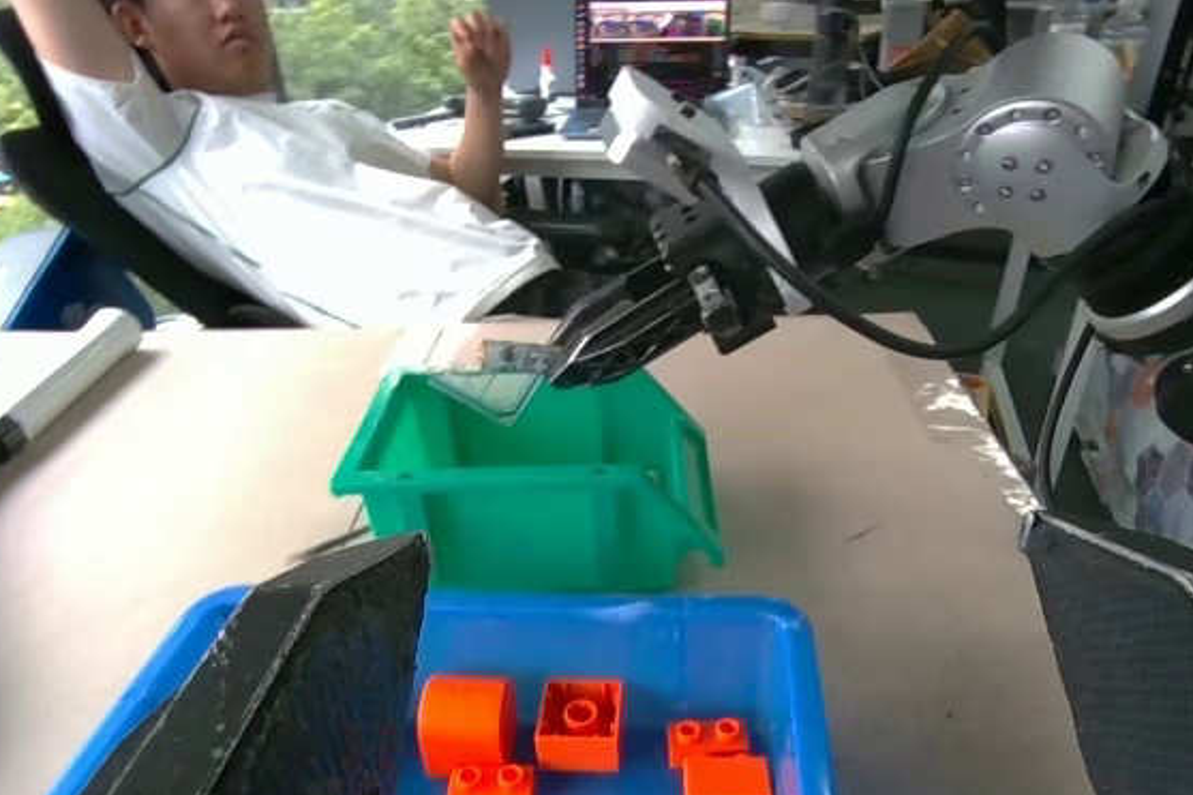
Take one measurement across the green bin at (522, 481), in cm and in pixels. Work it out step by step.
Real span ~ 17.6 cm
Endpoints: (332, 483), (709, 480)
Span in pixels = sqrt((709 - 332)**2 + (483 - 480)**2) = 377 px
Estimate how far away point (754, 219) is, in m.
0.303
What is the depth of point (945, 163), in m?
0.296
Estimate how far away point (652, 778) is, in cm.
30.2
